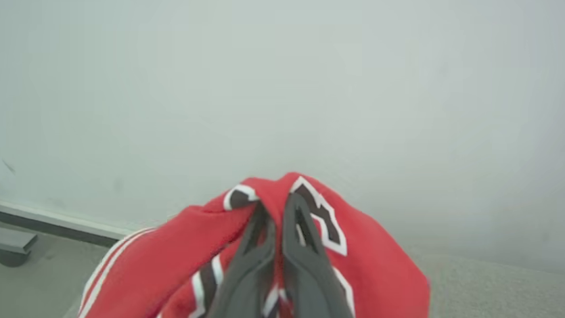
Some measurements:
Prompt: does the pale wall at 316,39 exceed 20 cm in distance from the camera
[A] No
[B] Yes
Response: [B]

Prompt: The spot at 423,38 to the spot at 128,128, how far?
[A] 77.3 cm
[B] 38.6 cm
Response: [B]

Prompt: Let me know the depth of the spot at 128,128.
[A] 82.1 cm
[B] 45.6 cm
Response: [B]

Prompt: Let me know the depth of the spot at 76,126.
[A] 69.8 cm
[B] 46.9 cm
Response: [B]

